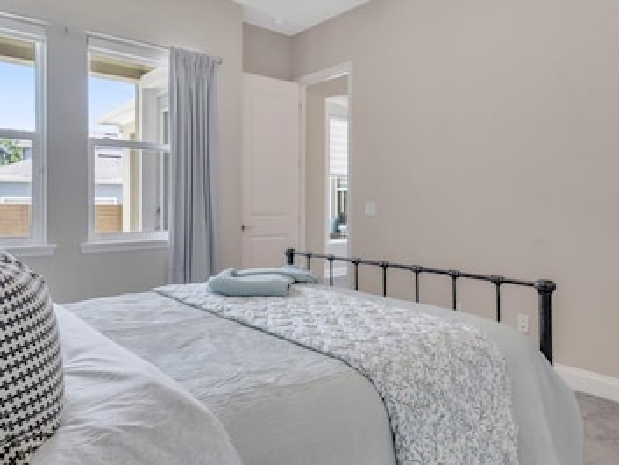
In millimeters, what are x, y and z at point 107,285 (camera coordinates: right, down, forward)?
(-1454, 371, 3571)

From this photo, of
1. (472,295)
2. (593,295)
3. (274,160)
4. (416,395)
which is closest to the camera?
(416,395)

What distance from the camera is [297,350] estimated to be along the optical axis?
1.40 metres

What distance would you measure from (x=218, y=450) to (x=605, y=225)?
270cm

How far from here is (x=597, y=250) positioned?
9.40 ft

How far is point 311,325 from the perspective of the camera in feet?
5.28

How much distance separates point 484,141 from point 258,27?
250 cm

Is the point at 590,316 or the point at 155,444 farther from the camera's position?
the point at 590,316

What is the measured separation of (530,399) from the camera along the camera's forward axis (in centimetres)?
157

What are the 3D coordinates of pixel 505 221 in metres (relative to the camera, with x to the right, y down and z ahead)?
(1.30, -0.08, 3.27)

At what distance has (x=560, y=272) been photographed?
3.02 meters

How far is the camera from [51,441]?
0.84m

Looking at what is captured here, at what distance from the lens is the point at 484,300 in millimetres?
3400

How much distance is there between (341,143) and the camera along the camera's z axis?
607cm

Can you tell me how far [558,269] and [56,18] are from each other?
11.9ft

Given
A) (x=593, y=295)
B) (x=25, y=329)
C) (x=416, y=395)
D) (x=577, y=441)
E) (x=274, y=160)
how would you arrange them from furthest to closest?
(x=274, y=160) → (x=593, y=295) → (x=577, y=441) → (x=416, y=395) → (x=25, y=329)

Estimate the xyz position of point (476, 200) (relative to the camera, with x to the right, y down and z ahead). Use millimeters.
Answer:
(1156, -226, 3417)

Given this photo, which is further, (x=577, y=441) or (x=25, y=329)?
(x=577, y=441)

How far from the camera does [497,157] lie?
10.8 feet

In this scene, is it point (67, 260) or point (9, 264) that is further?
point (67, 260)

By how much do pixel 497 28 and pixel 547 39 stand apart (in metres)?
0.36

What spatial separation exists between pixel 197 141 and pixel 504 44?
7.70 ft

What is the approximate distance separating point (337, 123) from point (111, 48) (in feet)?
10.0
